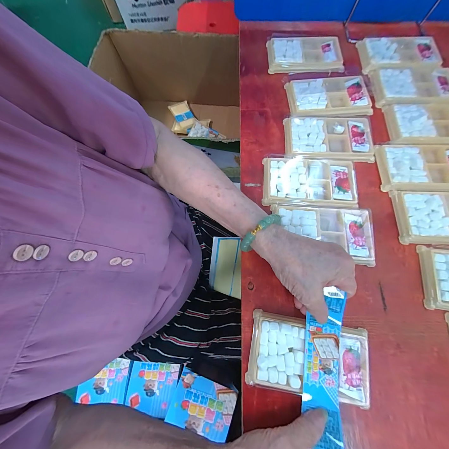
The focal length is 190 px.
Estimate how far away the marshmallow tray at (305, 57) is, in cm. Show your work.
Endpoints: (267, 55), (341, 52)
True size ≈ 13.8 cm
Size in pixels = sqrt((341 - 267)^2 + (55 - 52)^2) = 74 px
Distance = focal length * true size / size in pixels = 190 * 13.8 / 74 = 35.4 cm
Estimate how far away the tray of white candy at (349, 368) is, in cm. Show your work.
Endpoints: (250, 347), (369, 370)
True size ≈ 14.2 cm
Size in pixels = sqrt((369 - 250)^2 + (370 - 347)^2) = 121 px
Distance = focal length * true size / size in pixels = 190 * 14.2 / 121 = 22.3 cm
